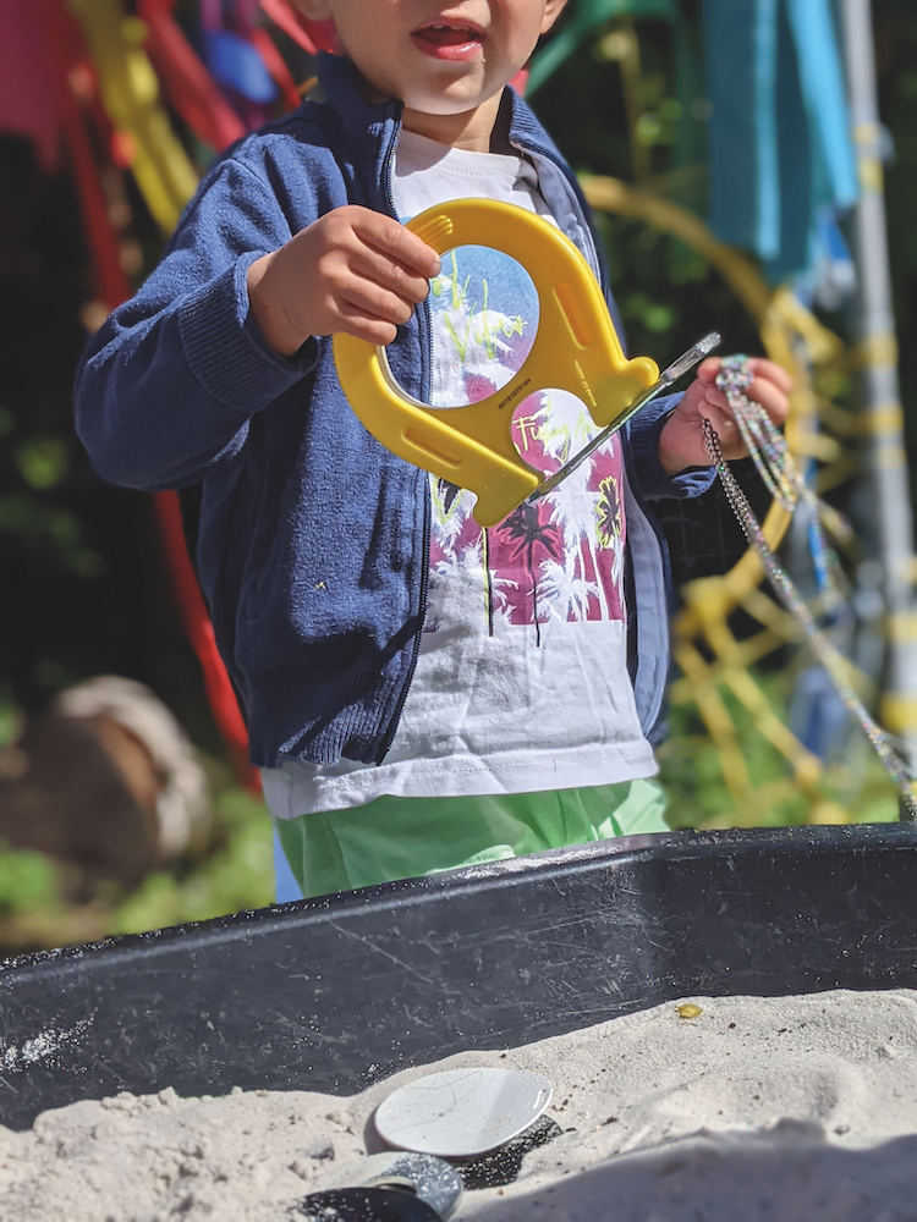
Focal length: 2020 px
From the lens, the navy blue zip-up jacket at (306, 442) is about one hundred five centimetres away.
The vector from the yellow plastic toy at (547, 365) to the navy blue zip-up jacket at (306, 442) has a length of fourteen centimetres.
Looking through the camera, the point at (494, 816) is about one hundred seven centimetres away.
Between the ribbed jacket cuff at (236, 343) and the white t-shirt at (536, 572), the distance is twenty-two centimetres.
